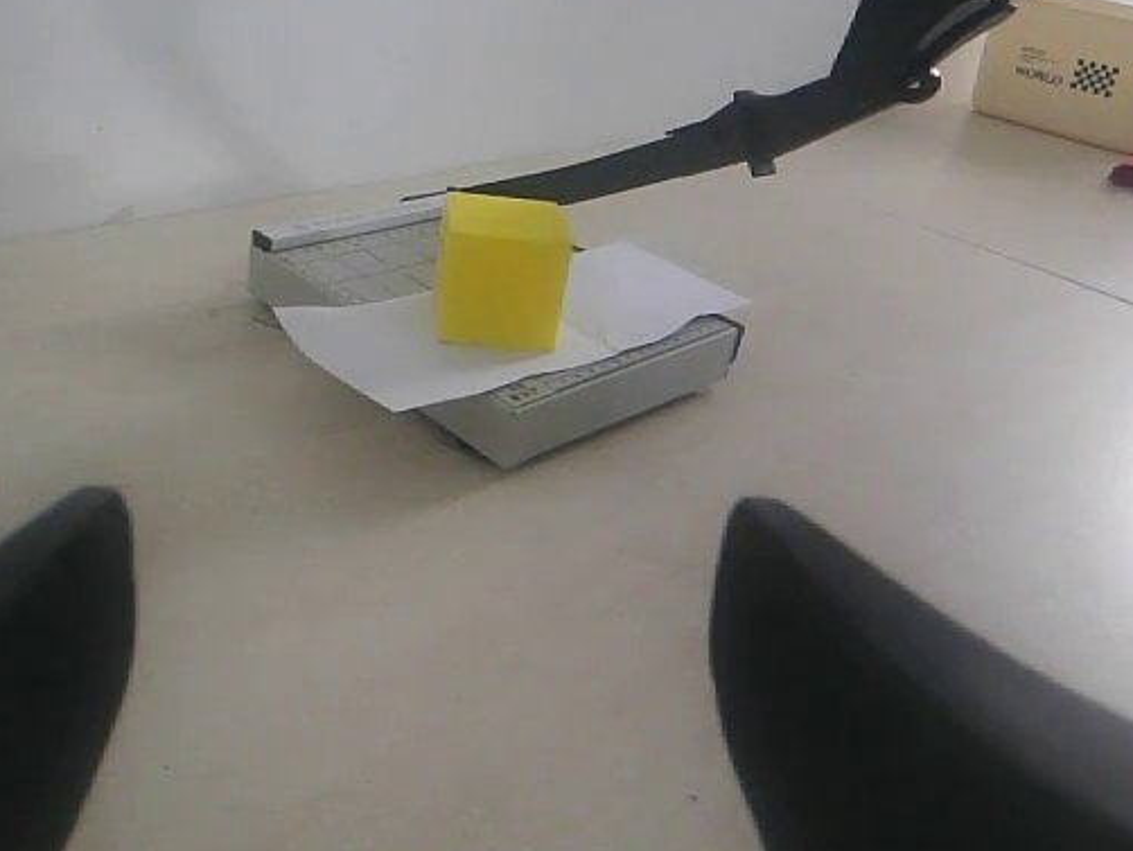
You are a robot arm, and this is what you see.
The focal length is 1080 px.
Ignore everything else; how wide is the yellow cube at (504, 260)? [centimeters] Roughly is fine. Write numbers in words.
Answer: Seven centimetres
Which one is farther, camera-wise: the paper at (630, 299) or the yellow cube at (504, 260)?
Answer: The paper
